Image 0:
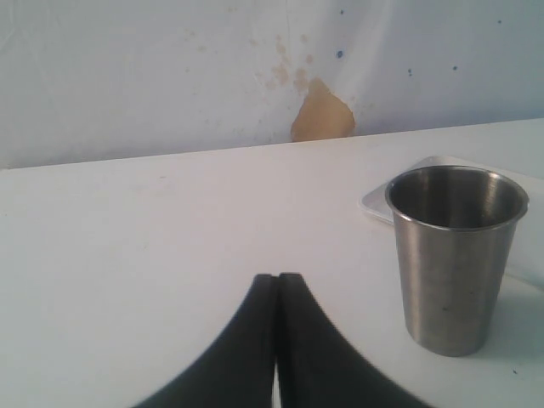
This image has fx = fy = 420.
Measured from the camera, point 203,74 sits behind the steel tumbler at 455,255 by 0.475m.
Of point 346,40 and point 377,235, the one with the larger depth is point 346,40.
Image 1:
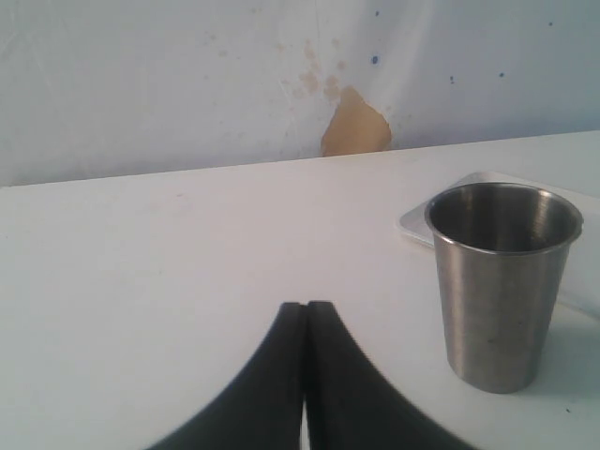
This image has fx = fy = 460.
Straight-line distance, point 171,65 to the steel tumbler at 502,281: 0.622m.
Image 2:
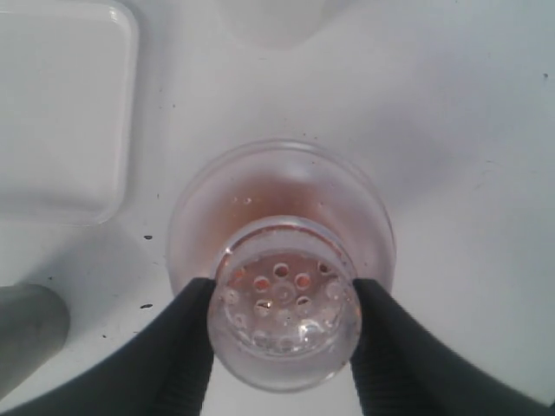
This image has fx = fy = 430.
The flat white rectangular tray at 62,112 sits 0.346m from the camera.
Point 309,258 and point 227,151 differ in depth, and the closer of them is point 309,258.
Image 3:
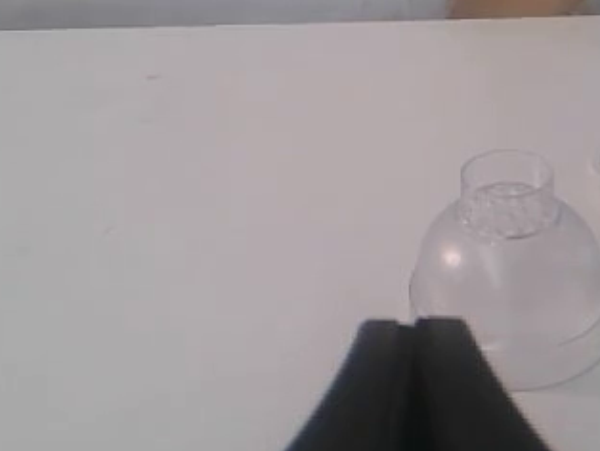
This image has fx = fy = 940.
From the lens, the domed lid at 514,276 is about 0.373m away.
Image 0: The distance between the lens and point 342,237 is 0.472m.
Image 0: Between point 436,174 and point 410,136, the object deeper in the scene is point 410,136.
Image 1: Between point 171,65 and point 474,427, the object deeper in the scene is point 171,65.
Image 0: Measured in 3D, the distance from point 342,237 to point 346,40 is 0.376m.
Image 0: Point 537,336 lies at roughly 0.323m from the camera.
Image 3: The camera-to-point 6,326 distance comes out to 0.465m.
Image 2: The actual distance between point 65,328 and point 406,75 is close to 0.325m.
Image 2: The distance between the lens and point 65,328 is 0.318m.
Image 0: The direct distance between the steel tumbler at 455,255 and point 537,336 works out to 0.127m.
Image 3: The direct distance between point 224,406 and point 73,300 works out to 0.114m.
